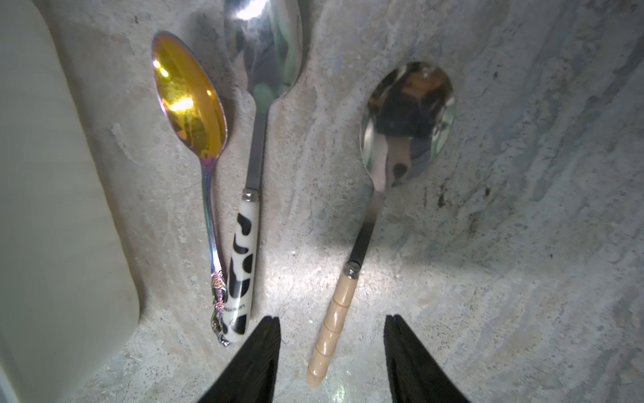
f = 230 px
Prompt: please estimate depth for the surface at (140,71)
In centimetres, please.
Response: The surface at (140,71) lies at roughly 11.9 cm from the camera.

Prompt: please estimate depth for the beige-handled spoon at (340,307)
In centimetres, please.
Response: The beige-handled spoon at (340,307) lies at roughly 11.8 cm from the camera.

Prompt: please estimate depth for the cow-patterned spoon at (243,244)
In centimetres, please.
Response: The cow-patterned spoon at (243,244) lies at roughly 11.8 cm from the camera.

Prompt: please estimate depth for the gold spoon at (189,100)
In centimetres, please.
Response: The gold spoon at (189,100) lies at roughly 10.0 cm from the camera.

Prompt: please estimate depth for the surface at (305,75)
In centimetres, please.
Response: The surface at (305,75) lies at roughly 10.6 cm from the camera.

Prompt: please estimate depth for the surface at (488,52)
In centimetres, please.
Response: The surface at (488,52) lies at roughly 9.2 cm from the camera.

